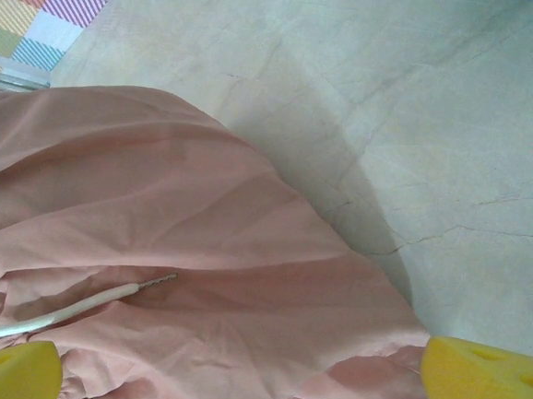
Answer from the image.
What translation, sideways and vertical only, points the jaws at the pink cloth located at (83, 191), in cm? Answer in a sentence.
Answer:
To face the pink cloth located at (83, 191) head-on, the hand should translate 7.7 centimetres left and 0.7 centimetres up.
how far do the fingers have to go forward to get to the pink cloth located at (83, 191)
[cm] Answer in a sentence.
Answer:
Along the gripper's pointing direction, the pink cloth located at (83, 191) lies ahead of the fingertips by 10.0 centimetres.
